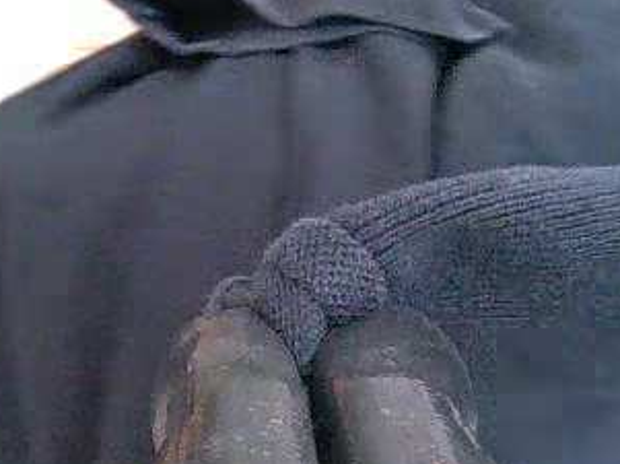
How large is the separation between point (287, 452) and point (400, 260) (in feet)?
0.123

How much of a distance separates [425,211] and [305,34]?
159mm

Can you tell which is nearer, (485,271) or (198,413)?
(198,413)

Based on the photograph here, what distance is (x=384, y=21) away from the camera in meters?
0.244

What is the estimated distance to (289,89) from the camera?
0.762 feet

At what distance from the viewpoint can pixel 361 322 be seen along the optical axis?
0.089m

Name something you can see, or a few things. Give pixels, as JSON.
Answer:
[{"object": "black sweater", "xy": [439, 170]}]

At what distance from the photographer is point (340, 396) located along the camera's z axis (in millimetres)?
75

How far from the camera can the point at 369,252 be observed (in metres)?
0.094

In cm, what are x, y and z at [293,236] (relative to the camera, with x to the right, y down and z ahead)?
(-0.2, 0.1, 9.6)

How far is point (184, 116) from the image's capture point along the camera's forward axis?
23.1 centimetres

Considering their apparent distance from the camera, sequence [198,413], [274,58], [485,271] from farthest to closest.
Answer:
[274,58]
[485,271]
[198,413]

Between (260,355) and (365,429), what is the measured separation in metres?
0.014

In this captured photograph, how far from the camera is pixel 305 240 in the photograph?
9.4 centimetres

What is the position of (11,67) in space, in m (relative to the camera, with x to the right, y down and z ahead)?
(-0.111, -0.061, 0.304)

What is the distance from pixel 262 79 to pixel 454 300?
0.152 m

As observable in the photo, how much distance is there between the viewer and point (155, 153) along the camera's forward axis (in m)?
0.222
